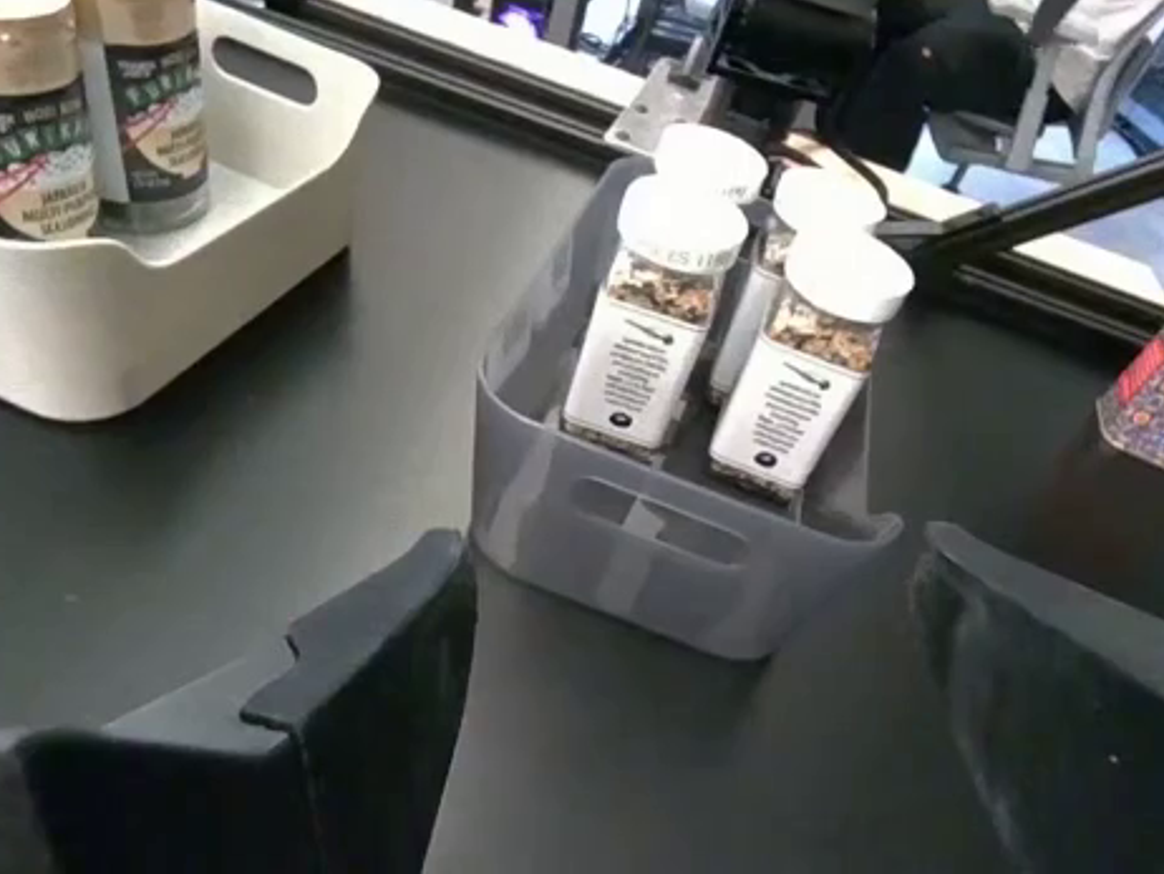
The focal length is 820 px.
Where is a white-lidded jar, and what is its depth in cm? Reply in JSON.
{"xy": [847, 273], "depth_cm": 29.0}
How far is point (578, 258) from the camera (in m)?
0.33
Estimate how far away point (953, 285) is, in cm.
53.2
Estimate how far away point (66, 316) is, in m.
0.25
